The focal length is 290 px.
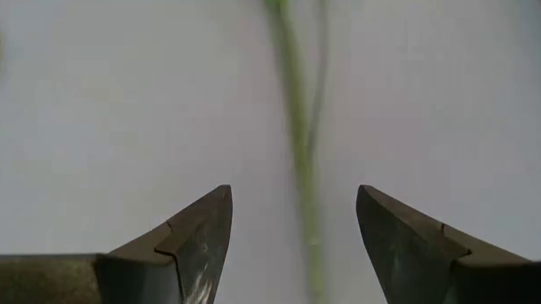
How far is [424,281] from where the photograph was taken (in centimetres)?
6.7

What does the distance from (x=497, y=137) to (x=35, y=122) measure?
24.7 cm

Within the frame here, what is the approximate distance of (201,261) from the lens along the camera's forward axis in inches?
2.80

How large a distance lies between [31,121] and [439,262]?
7.55 inches

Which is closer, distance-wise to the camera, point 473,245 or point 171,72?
point 473,245

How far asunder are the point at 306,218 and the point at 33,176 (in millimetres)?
146

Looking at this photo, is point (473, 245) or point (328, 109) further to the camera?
point (328, 109)

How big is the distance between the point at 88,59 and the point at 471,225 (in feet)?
0.73

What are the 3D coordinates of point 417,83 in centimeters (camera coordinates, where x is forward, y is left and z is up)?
(15.4, -8.0, 3.7)

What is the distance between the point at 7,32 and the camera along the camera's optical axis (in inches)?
6.06

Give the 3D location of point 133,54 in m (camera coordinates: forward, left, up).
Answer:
(0.154, 0.074, 0.053)

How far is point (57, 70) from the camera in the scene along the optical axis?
0.15m

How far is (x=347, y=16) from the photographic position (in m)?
0.15

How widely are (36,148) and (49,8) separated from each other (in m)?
0.08

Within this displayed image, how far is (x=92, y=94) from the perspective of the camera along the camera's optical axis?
15.2 cm

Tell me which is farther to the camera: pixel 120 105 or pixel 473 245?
pixel 120 105

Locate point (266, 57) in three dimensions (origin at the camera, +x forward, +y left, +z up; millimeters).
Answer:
(154, 2, 51)

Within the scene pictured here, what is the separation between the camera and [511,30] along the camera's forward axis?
155 millimetres

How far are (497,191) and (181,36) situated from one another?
0.19 m

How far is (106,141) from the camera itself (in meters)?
0.15

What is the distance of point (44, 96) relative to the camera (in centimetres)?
15.2
